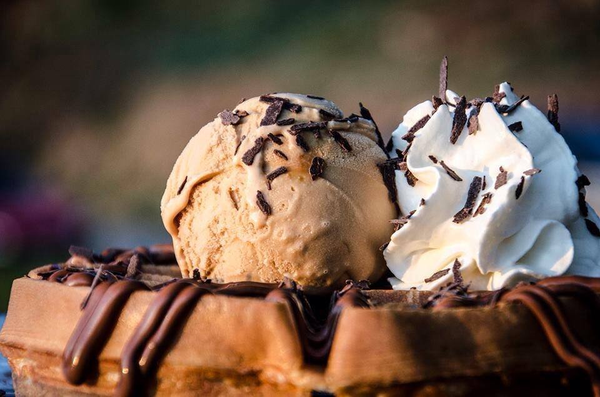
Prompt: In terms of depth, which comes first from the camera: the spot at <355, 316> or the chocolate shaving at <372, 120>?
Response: spot at <355, 316>

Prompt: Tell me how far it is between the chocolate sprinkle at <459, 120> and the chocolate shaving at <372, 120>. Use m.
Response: 0.025

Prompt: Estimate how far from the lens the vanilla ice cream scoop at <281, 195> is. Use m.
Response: 0.245

